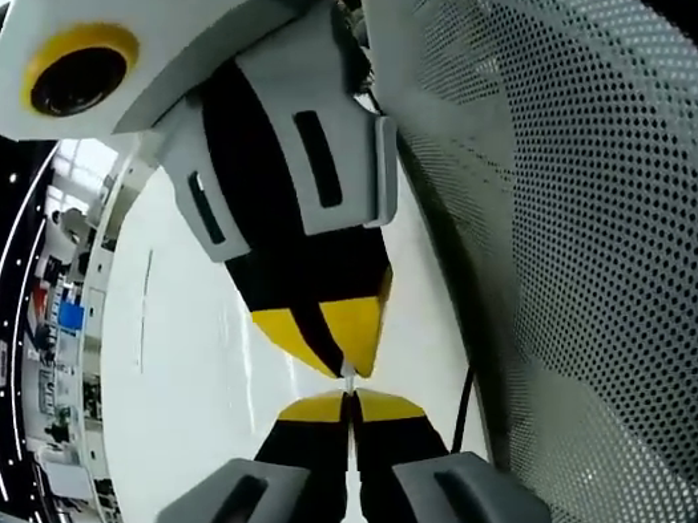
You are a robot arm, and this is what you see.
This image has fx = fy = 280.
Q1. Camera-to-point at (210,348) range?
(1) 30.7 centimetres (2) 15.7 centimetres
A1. (1) 30.7 centimetres

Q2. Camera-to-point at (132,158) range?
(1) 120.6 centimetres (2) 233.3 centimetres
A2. (2) 233.3 centimetres

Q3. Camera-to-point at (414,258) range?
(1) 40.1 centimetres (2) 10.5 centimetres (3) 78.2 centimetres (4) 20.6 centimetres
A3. (4) 20.6 centimetres

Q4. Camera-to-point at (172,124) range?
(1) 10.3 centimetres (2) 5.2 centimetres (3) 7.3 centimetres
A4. (3) 7.3 centimetres

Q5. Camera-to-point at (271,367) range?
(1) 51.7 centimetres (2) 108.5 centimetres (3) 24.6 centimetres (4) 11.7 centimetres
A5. (3) 24.6 centimetres

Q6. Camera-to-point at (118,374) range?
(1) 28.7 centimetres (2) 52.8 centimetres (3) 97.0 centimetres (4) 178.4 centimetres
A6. (2) 52.8 centimetres

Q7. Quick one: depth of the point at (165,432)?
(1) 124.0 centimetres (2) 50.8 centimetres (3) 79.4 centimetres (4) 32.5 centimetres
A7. (4) 32.5 centimetres

